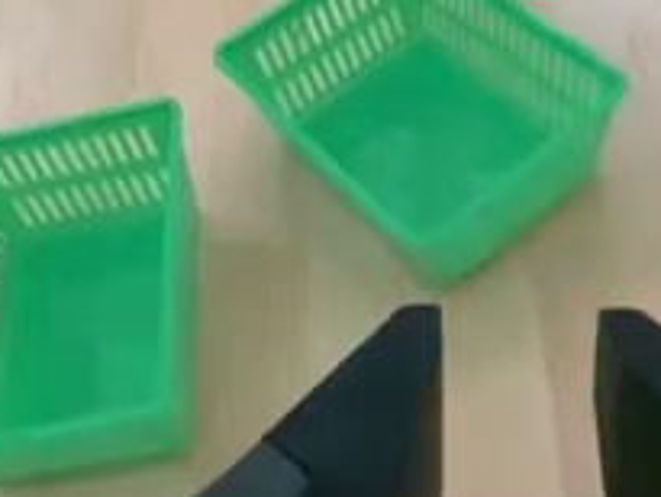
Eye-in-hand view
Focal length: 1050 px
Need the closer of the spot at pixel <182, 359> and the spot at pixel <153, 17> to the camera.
the spot at pixel <182, 359>
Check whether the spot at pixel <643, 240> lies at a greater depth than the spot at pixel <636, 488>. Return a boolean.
true
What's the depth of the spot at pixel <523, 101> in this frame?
46.3 centimetres
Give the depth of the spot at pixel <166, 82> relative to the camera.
54.7 centimetres
